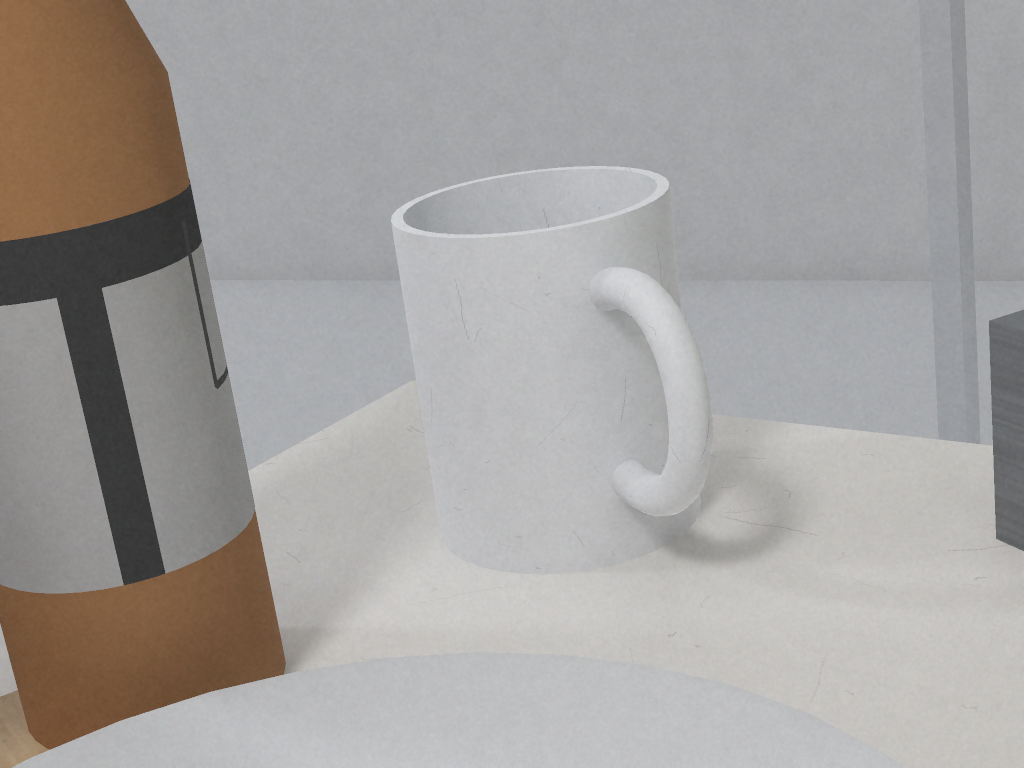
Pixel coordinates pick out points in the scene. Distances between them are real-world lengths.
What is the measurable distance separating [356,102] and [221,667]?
330.1cm

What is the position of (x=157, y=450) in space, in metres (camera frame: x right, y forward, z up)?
(-0.073, 0.328, -0.014)

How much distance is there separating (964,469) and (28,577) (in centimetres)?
24.3

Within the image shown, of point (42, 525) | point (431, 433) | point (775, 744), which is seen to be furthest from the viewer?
point (431, 433)

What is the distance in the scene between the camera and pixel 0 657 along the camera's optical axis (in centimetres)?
39.9

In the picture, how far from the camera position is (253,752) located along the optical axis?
31.4cm

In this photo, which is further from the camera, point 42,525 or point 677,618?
point 677,618

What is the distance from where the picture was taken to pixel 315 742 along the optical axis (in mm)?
315

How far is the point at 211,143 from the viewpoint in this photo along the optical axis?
12.366ft

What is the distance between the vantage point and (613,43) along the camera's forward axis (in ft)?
10.691

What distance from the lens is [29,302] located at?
311 mm

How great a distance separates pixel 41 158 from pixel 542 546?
0.161 metres

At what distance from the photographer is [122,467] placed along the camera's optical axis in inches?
12.78

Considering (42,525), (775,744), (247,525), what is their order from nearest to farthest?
1. (775,744)
2. (42,525)
3. (247,525)

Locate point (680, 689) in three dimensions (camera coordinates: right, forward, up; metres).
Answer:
(0.032, 0.306, -0.058)

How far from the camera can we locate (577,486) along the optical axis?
39.5 cm

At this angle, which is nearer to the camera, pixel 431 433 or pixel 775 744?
pixel 775 744

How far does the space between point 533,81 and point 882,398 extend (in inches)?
45.44

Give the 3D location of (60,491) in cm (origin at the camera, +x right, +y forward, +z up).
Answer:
(-9.1, 32.4, -2.2)

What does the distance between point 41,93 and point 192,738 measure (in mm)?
128

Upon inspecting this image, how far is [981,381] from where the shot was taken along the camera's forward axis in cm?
261.0

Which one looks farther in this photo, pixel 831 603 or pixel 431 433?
pixel 431 433

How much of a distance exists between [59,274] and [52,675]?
0.089 metres
